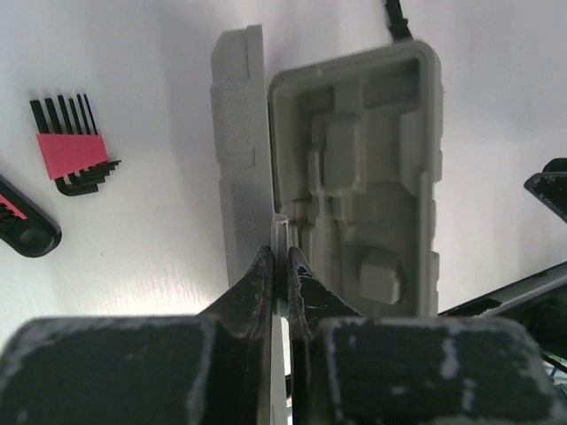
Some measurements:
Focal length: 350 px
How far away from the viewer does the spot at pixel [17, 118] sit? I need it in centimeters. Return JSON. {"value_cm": 20.6}
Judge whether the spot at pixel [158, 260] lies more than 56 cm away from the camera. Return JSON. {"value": false}
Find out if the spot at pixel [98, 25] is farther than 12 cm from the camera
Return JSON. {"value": true}
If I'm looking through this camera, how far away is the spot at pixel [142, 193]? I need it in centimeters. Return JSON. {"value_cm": 24.0}
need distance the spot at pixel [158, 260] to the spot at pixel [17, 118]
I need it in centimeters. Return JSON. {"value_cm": 12.4}
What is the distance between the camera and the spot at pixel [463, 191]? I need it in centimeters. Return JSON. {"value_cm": 36.1}
